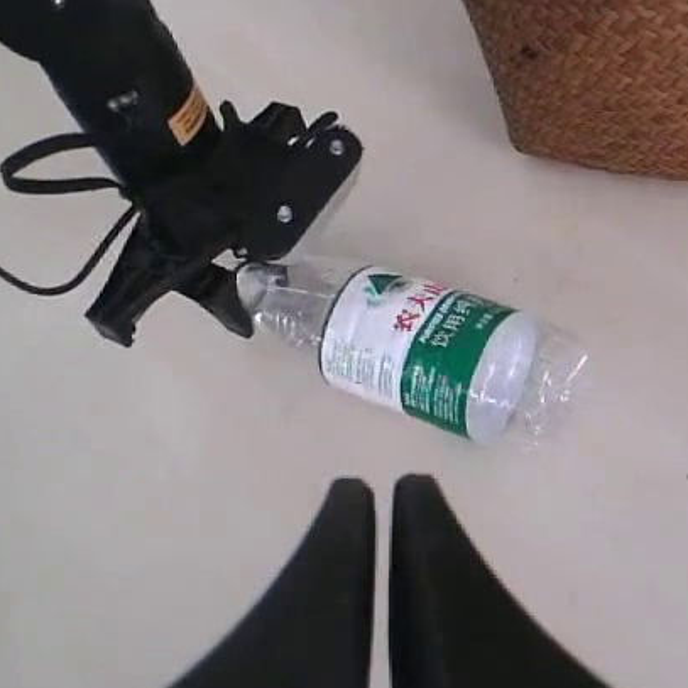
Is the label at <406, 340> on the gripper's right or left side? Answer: Right
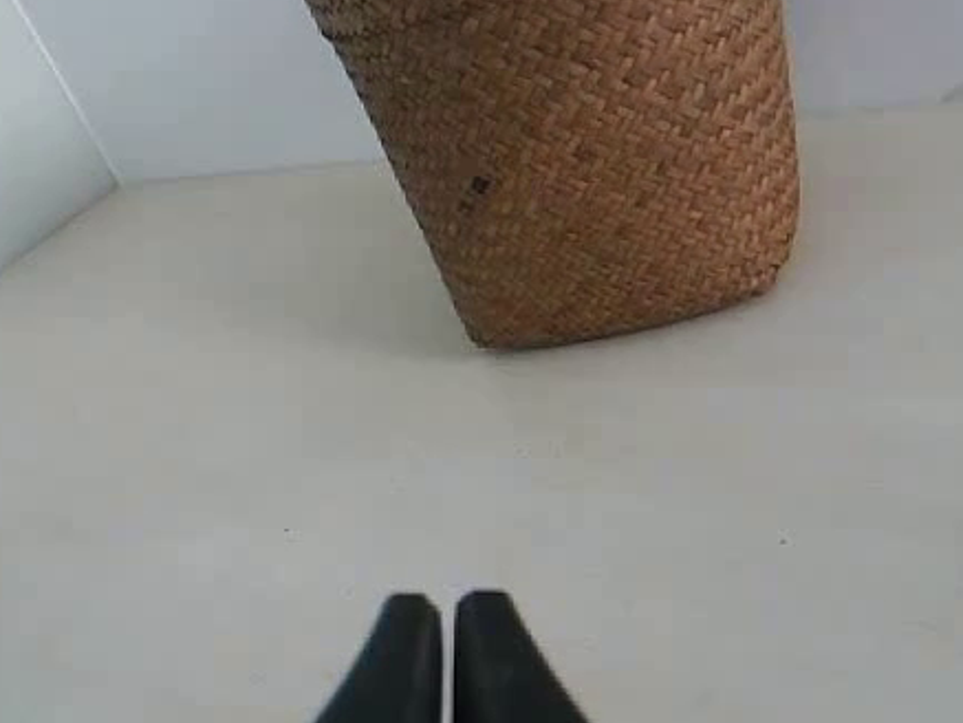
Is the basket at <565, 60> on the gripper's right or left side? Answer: Right
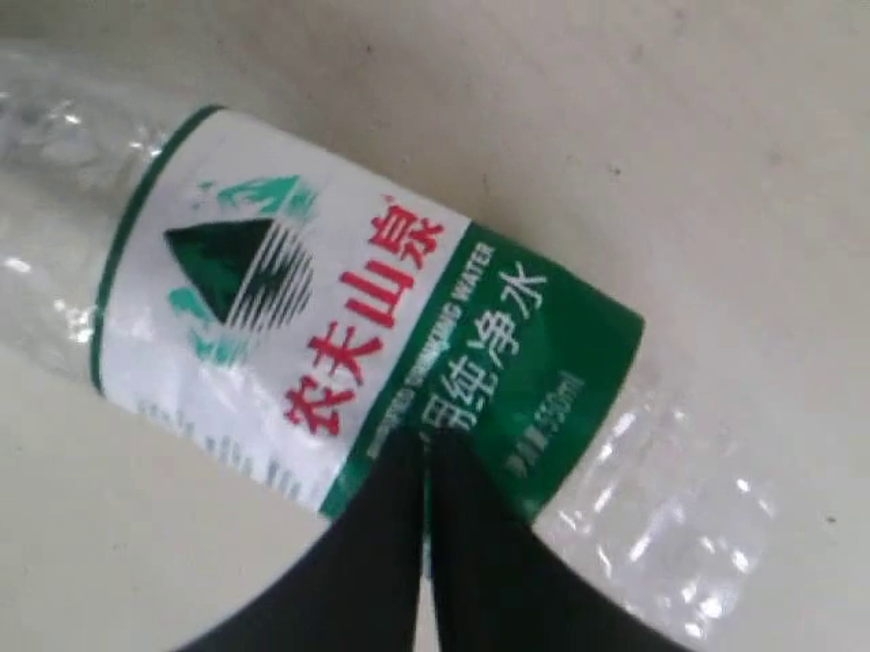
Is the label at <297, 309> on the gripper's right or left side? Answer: Left
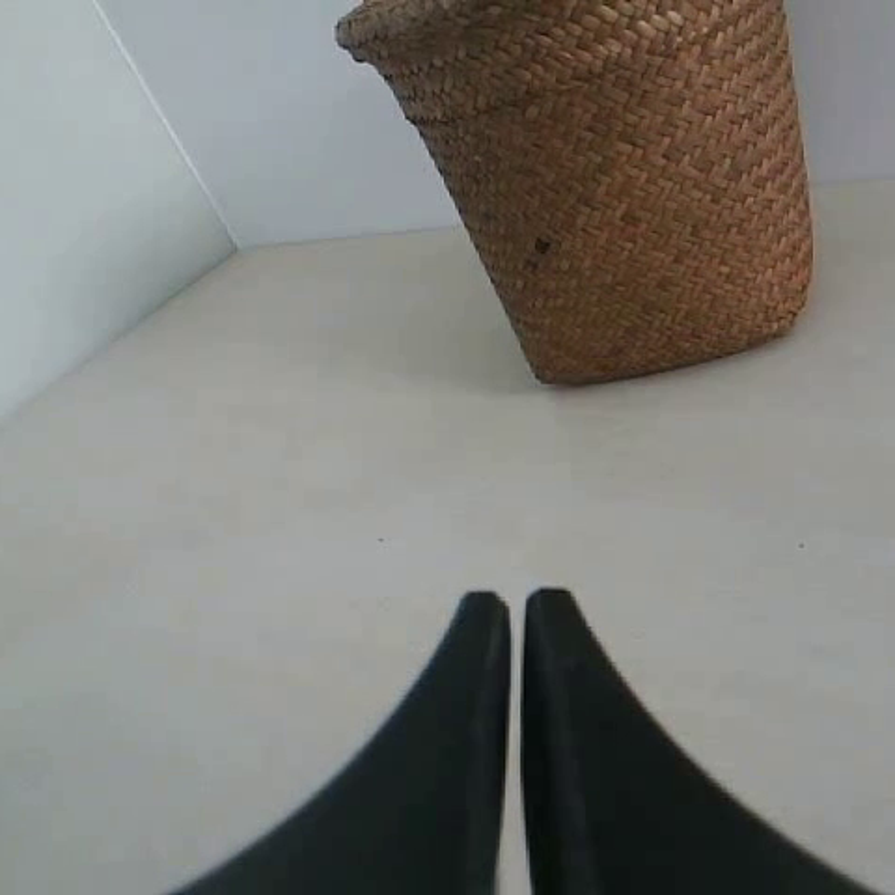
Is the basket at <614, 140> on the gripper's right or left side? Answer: Right
